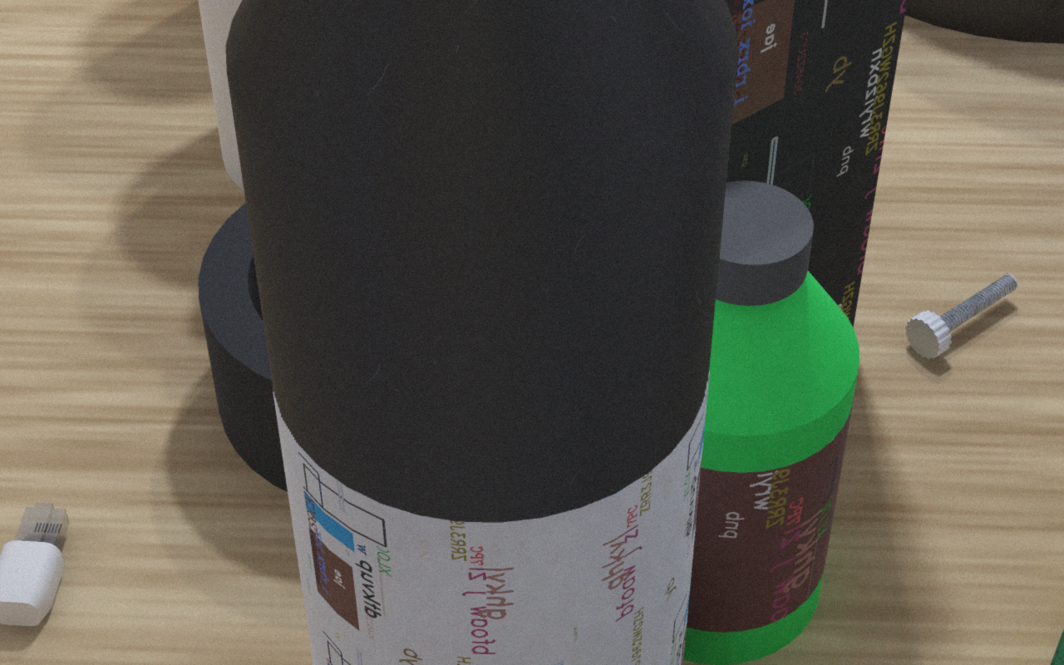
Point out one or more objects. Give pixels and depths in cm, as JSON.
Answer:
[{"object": "bolt", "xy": [938, 328], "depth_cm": 58.1}]

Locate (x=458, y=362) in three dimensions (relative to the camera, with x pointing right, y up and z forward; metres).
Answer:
(-0.012, -0.005, 0.313)

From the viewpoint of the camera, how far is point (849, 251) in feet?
1.85

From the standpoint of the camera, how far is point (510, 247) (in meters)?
0.29

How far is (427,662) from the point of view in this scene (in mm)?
376

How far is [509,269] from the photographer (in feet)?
0.98

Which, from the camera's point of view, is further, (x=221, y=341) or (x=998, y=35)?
(x=998, y=35)

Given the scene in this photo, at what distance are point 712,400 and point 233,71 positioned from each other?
17.1 centimetres

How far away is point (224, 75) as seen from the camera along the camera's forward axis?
0.62 metres

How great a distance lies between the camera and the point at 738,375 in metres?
0.44

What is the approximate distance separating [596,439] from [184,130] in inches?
14.94

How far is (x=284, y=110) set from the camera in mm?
296

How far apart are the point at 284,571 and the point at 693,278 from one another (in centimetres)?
23.9

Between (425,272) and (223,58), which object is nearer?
(425,272)

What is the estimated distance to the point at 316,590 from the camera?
1.277 feet

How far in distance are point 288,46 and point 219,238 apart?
0.890 feet

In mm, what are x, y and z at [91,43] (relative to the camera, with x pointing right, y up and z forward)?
(-170, 111, 713)

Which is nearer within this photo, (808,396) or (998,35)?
(808,396)
